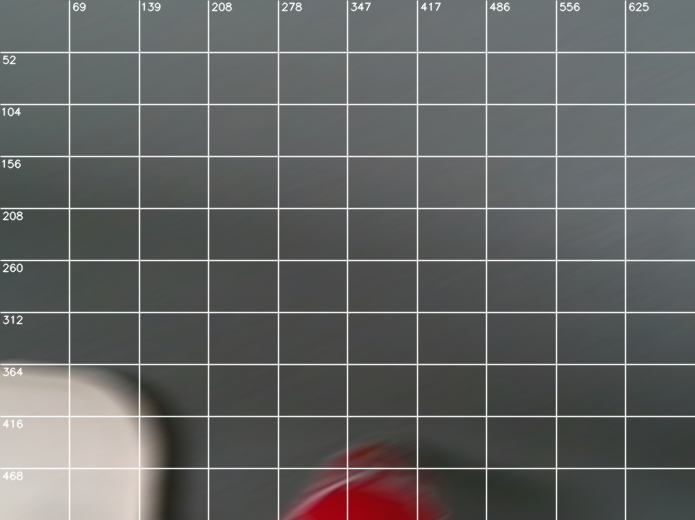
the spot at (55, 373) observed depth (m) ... 0.316
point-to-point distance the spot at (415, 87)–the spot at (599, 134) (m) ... 0.076
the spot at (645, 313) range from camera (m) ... 0.307
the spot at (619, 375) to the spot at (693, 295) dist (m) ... 0.044
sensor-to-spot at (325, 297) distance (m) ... 0.317
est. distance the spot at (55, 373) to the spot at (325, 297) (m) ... 0.114
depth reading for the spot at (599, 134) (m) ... 0.316
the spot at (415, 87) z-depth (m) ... 0.323
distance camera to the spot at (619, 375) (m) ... 0.305
